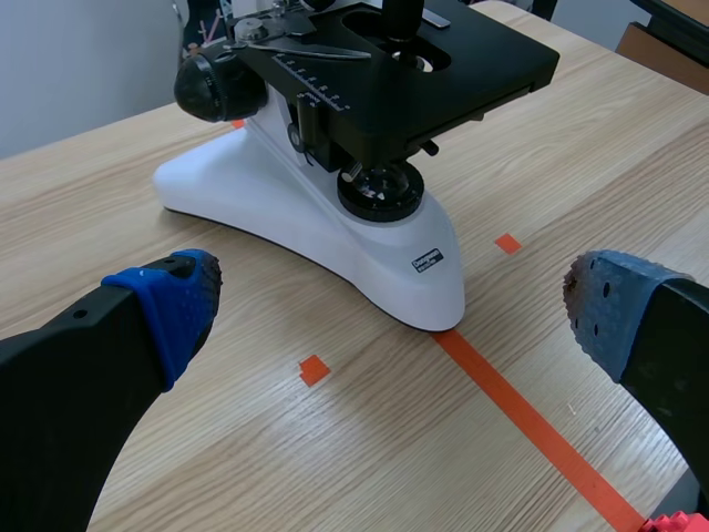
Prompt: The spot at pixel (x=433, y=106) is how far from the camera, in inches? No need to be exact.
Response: Its depth is about 9 in.

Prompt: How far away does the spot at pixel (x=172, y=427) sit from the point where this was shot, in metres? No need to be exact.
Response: I'd say 0.29 m.

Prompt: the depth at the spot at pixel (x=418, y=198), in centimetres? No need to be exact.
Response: Depth: 32 cm.

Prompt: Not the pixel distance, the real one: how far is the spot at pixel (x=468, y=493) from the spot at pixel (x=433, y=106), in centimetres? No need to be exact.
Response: The distance is about 23 cm.

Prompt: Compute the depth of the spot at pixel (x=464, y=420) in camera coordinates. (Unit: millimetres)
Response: About 301 mm from the camera.

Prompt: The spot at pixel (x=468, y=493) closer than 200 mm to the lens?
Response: No

